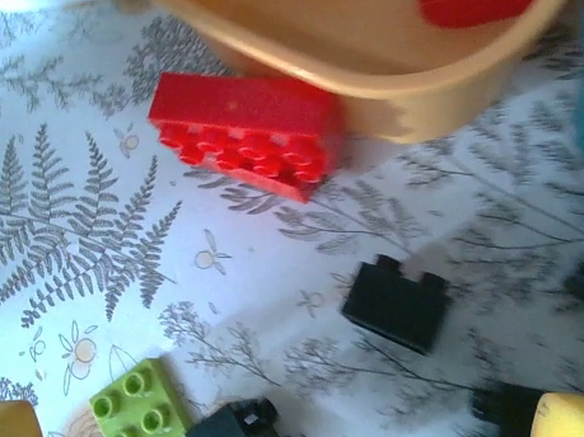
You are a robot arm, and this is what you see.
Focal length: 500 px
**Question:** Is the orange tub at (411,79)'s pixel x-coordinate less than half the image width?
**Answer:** no

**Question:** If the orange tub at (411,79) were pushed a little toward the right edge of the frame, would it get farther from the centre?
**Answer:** yes

